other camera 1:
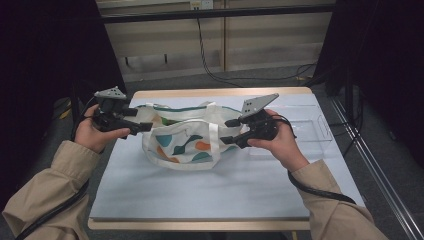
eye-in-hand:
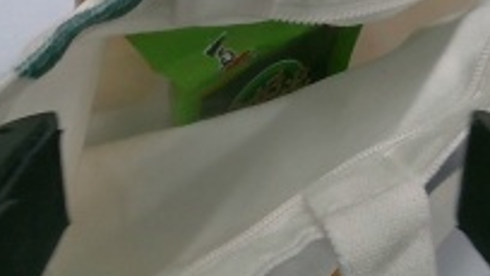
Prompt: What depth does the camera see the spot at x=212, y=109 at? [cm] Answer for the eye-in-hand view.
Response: About 21 centimeters.

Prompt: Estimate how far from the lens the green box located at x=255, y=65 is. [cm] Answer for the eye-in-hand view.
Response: Somewhere near 21 centimeters.

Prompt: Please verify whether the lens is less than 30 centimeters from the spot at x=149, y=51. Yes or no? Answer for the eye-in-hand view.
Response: Yes

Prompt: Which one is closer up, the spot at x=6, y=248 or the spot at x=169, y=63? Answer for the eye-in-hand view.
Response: The spot at x=6, y=248 is closest.

